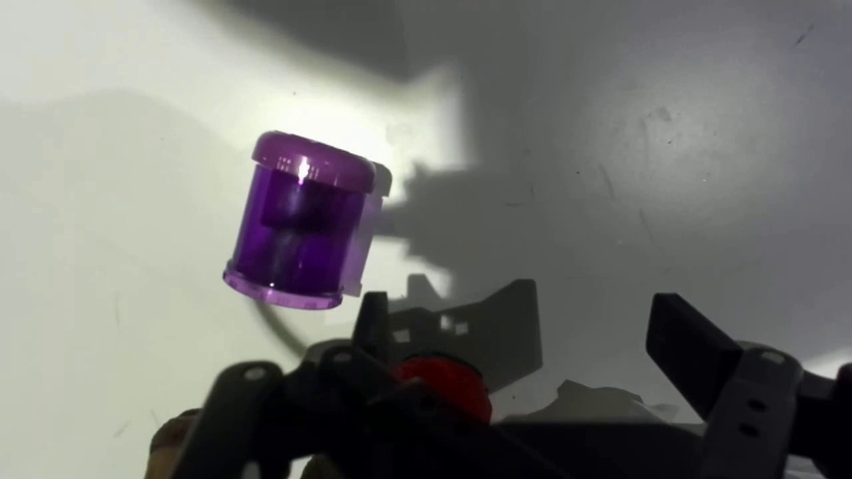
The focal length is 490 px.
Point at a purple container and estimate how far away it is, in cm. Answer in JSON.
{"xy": [294, 268], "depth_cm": 17.7}
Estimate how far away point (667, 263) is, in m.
0.219
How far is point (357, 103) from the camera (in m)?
0.208
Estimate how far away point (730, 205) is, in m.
0.215
